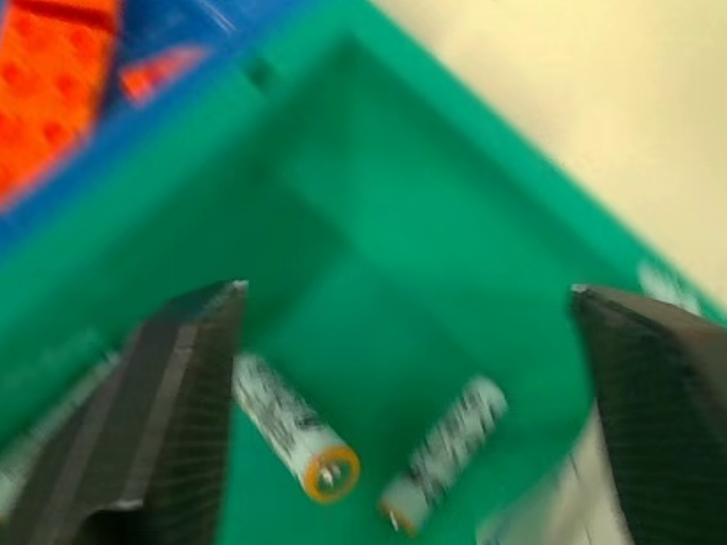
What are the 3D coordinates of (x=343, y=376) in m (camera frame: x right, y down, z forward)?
(-0.006, 0.029, 0.198)

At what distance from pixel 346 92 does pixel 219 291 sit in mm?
83

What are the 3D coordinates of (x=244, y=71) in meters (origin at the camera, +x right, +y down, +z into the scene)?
(-0.025, -0.042, 0.143)

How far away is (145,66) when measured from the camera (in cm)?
20.7

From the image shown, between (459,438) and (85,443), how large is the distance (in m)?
0.14

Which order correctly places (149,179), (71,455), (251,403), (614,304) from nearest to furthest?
1. (71,455)
2. (614,304)
3. (149,179)
4. (251,403)

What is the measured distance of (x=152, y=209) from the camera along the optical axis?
12.9cm

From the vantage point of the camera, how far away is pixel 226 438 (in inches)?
3.41

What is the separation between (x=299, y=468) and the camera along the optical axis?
17.0cm

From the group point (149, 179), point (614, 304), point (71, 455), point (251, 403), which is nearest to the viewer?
point (71, 455)

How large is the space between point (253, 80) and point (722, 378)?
105 mm

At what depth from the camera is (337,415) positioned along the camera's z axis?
0.637ft

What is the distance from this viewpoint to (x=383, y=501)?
18.7 cm

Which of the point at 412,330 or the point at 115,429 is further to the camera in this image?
the point at 412,330

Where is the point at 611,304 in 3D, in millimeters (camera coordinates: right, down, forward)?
(32, 4, 93)

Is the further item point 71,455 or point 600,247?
point 600,247

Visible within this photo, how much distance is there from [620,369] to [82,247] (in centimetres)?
9.1

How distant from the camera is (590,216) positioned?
0.496 feet

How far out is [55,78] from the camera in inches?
7.65

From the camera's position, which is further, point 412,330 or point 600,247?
point 412,330

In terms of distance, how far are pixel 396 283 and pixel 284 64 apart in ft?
0.28

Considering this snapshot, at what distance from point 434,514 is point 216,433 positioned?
129 millimetres

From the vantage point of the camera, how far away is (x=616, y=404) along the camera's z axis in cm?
9.1
